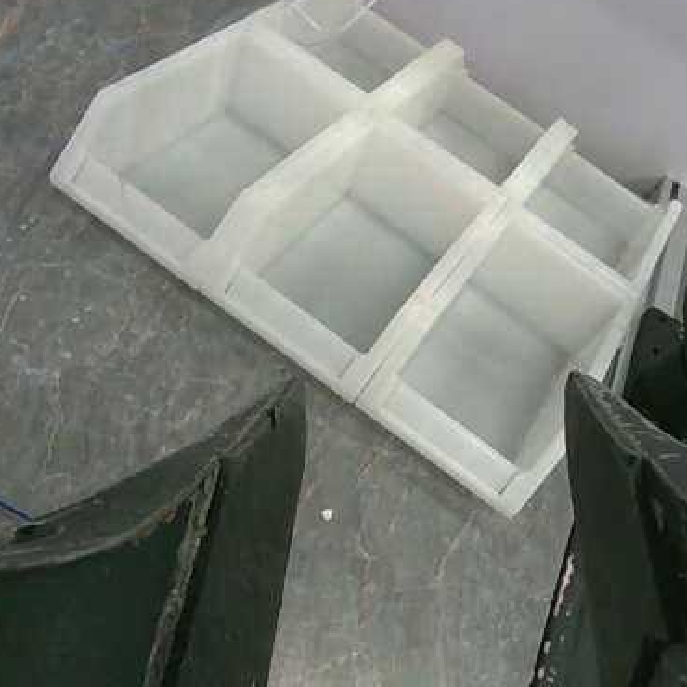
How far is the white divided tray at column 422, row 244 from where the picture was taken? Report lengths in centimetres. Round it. 58 cm
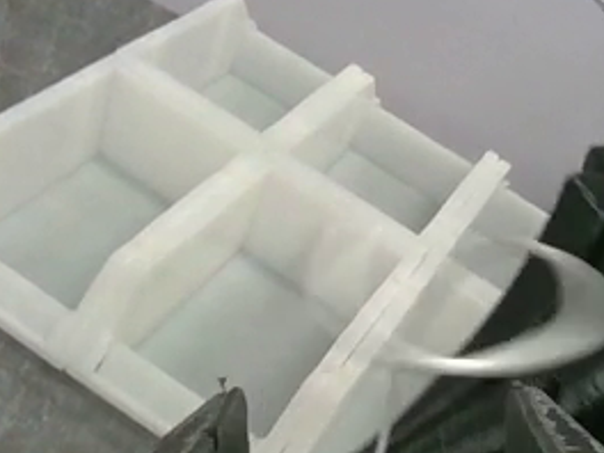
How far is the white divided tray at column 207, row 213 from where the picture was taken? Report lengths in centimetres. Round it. 51 cm
